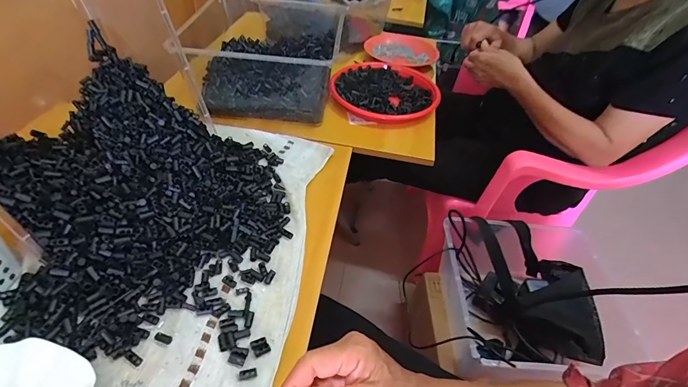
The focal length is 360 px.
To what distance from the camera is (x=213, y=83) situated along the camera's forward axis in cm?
70.7

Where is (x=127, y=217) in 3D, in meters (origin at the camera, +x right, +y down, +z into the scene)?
(-0.274, 0.030, 0.456)

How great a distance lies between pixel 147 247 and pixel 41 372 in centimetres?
15.7

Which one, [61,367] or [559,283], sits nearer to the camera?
[61,367]

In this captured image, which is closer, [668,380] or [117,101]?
[668,380]

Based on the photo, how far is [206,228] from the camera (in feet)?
1.613

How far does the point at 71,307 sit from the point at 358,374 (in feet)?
1.112

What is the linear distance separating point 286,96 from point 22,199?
41.6cm

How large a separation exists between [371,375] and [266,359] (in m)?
0.156

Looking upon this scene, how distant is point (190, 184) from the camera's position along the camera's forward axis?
513mm

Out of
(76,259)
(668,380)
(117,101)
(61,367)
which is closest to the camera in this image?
(668,380)

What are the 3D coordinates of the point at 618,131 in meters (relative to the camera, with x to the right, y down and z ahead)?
(0.514, -0.115, 0.675)

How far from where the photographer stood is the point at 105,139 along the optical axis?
1.708ft

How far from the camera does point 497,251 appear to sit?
0.766 metres

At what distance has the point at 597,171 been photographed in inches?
27.72

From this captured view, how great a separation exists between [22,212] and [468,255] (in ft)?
2.322

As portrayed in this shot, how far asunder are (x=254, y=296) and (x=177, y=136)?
0.268 metres

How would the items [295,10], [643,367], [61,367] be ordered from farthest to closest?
[295,10]
[61,367]
[643,367]

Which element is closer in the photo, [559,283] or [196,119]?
[196,119]

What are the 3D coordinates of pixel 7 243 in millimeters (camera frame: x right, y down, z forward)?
(-398, 59, 427)

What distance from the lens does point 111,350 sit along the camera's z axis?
39.0 centimetres

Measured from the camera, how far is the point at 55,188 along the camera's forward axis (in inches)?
17.22

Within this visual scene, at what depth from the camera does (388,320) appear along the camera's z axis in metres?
0.986
